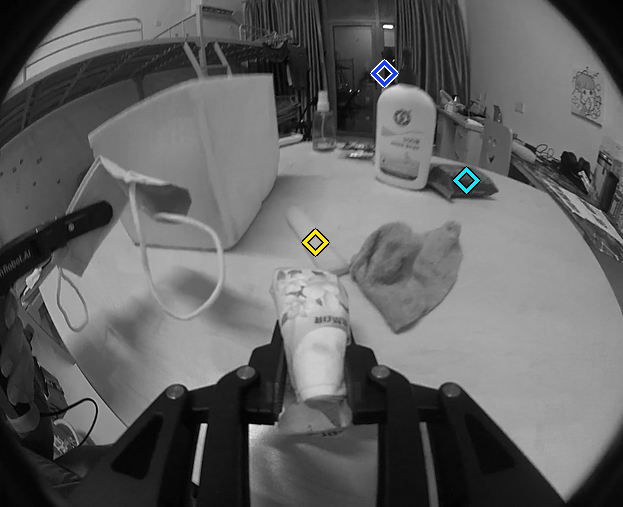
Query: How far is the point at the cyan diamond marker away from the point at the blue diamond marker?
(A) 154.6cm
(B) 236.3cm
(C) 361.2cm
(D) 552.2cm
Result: C
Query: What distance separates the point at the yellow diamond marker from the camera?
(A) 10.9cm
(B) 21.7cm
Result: B
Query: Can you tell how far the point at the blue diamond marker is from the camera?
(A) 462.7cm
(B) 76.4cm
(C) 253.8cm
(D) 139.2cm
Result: C
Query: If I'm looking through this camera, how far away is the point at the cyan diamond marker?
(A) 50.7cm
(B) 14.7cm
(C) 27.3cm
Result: C
